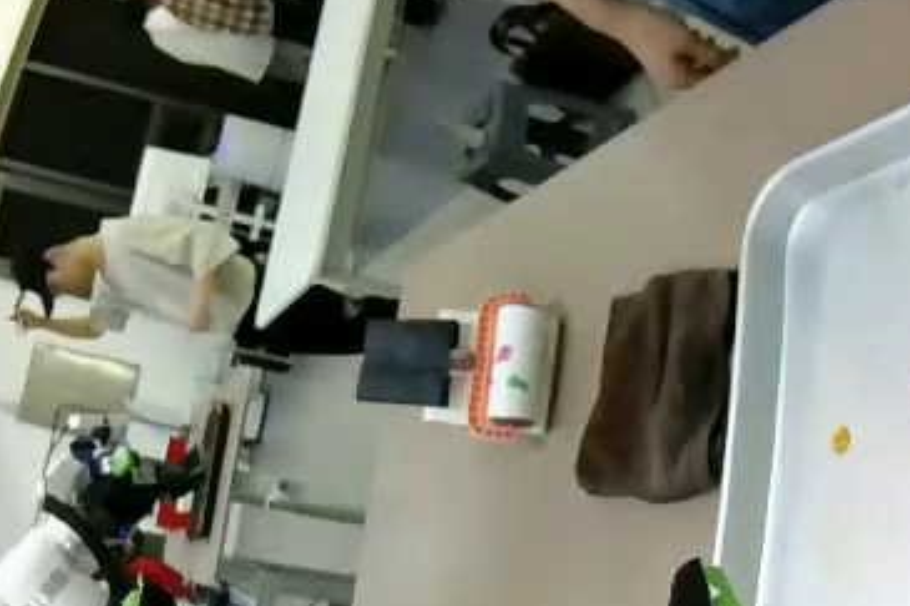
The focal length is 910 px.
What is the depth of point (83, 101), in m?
5.811
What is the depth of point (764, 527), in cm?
50.3
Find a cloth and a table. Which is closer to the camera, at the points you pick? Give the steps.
Cloth: pixel (661, 382), depth ≈ 62.2 cm
Table: pixel (539, 557), depth ≈ 75.9 cm
Compare the depths: 62.2 < 75.9
Closer: cloth
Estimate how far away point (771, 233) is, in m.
0.546
